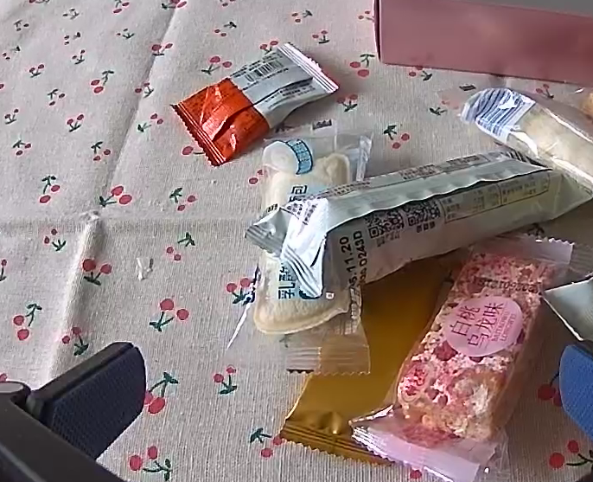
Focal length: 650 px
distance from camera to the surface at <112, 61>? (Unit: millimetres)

roughly 366mm

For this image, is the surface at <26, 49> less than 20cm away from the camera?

no

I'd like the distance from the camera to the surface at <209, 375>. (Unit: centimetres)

roughly 24.7cm

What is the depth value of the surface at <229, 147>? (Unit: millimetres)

roughly 310mm

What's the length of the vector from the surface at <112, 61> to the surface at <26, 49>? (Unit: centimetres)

roughly 7.7cm

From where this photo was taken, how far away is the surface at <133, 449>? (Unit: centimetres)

roughly 23.1cm

